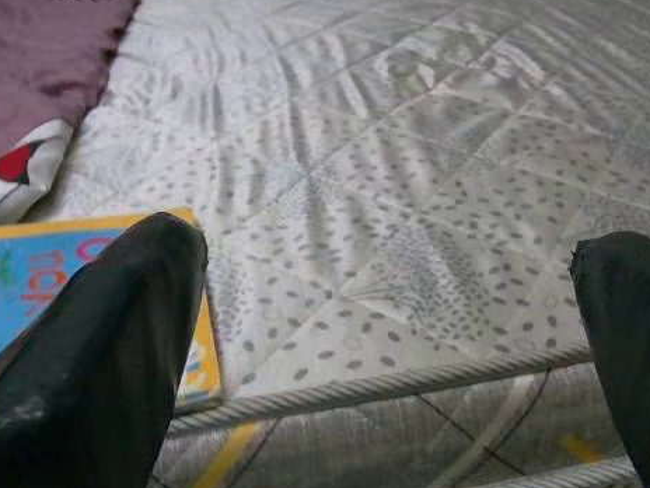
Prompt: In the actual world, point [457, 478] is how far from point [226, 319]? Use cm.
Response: 15.2 cm

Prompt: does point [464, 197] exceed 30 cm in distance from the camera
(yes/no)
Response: yes

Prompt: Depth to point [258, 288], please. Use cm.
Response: 35.1 cm

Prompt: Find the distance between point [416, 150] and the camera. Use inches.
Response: 18.8 in

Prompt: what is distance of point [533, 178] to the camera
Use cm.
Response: 44.3 cm

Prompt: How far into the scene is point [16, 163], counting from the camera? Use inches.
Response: 16.3 in

